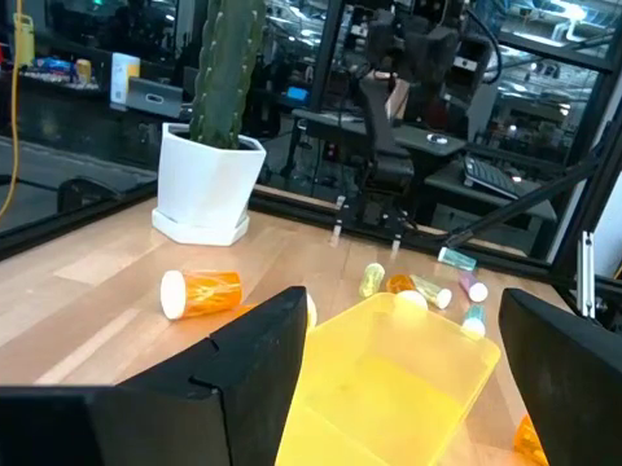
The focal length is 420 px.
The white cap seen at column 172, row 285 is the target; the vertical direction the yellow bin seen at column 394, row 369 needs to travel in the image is up.
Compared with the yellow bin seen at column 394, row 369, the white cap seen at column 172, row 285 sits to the left in the photo.
